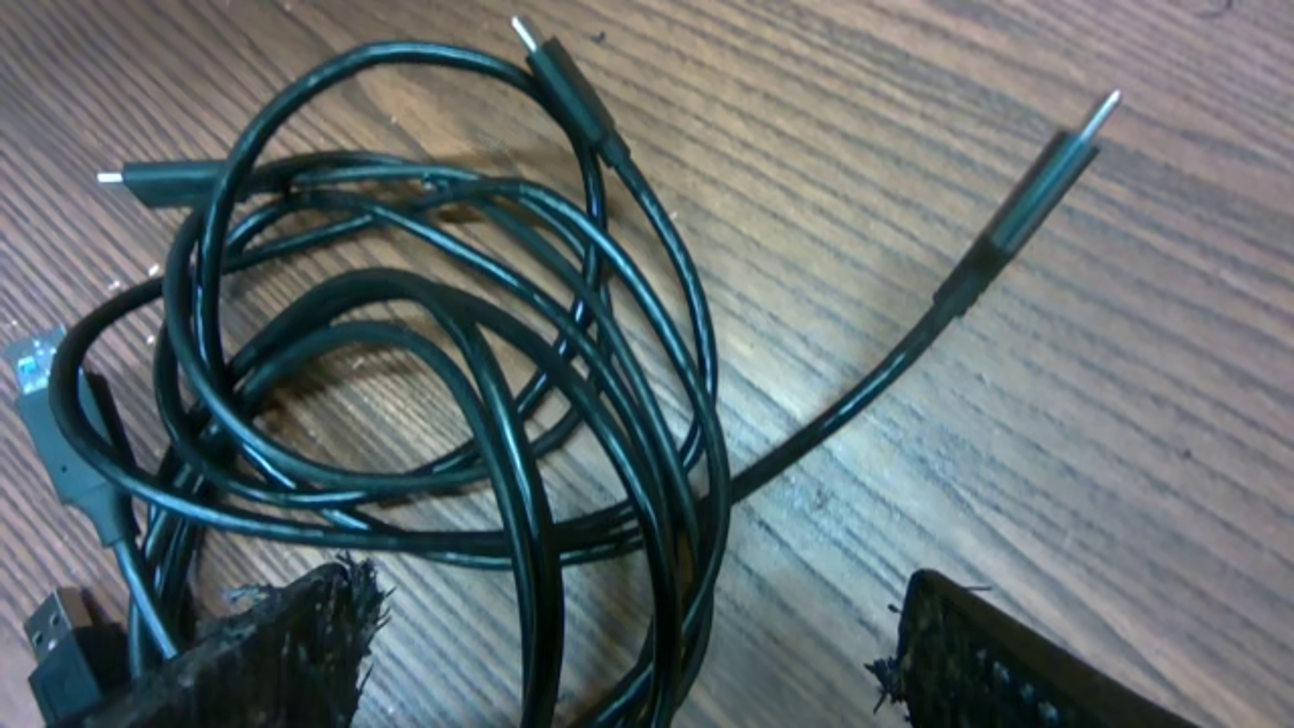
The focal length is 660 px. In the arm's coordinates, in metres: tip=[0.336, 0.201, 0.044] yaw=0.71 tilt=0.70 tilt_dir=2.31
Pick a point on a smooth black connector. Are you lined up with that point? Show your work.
Smooth black connector: pixel (77, 646)
Spot straight below the gripper: (644, 589)
Offset right in the image ≈ -0.122 m
Offset up in the image ≈ -0.015 m
Image right, in the arm's axes = (cos(yaw), sin(yaw)) = (cos(0.71), sin(0.71)) = (0.758, 0.652)
Image up, in the arm's axes = (-sin(yaw), cos(yaw)) = (-0.652, 0.758)
Move = offset right * image right + offset up * image up = -0.122 * (0.758, 0.652) + (-0.015) * (-0.652, 0.758) = (-0.083, -0.091) m
New position = tip + move = (0.336, 0.201) + (-0.083, -0.091) = (0.253, 0.110) m
Length of the move = sqrt((-0.083)^2 + (-0.091)^2) = 0.123 m
Lined up (within 0.02 m)? 0.123 >= 0.02, so no
